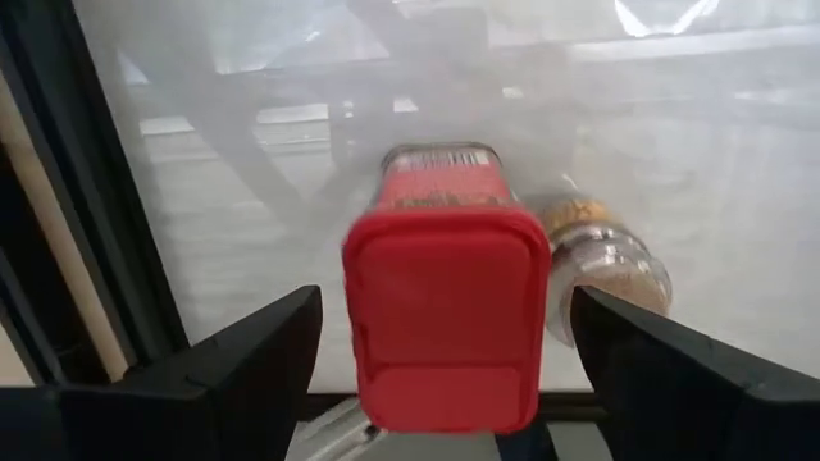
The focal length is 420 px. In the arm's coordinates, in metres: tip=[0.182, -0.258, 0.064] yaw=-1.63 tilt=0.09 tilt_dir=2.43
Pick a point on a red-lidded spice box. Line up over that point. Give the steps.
Red-lidded spice box: at (446, 307)
Going straight down, the gripper lands at: (451, 306)
Error right in the image ≈ -0.002 m
Error up in the image ≈ 0.009 m
Image right, in the arm's axes = (cos(yaw), sin(yaw)) = (cos(-1.63), sin(-1.63)) = (-0.059, -0.998)
Image up, in the arm's axes = (-sin(yaw), cos(yaw)) = (0.998, -0.059)
Move = error right · image right + error up · image up = -0.002 · (-0.059, -0.998) + 0.009 · (0.998, -0.059) = (0.009, 0.001) m
New position = tip + move = (0.182, -0.258) + (0.009, 0.001) = (0.191, -0.257) m
Length of the move = √(0.009² + 0.001²) = 0.009 m
Already lined up (within 0.02 m)? 0.009 < 0.02, so yes
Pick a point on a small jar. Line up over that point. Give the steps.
Small jar: at (602, 261)
Going straight down, the gripper lands at: (451, 306)
Error right in the image ≈ 0.045 m
Error up in the image ≈ 0.005 m
Image right, in the arm's axes = (cos(yaw), sin(yaw)) = (cos(-1.63), sin(-1.63)) = (-0.059, -0.998)
Image up, in the arm's axes = (-sin(yaw), cos(yaw)) = (0.998, -0.059)
Move = error right · image right + error up · image up = 0.045 · (-0.059, -0.998) + 0.005 · (0.998, -0.059) = (0.002, -0.045) m
New position = tip + move = (0.182, -0.258) + (0.002, -0.045) = (0.184, -0.303) m
Length of the move = √(0.002² + (-0.045)²) = 0.045 m
Already lined up (within 0.02 m)? 0.045 ≥ 0.02, so no
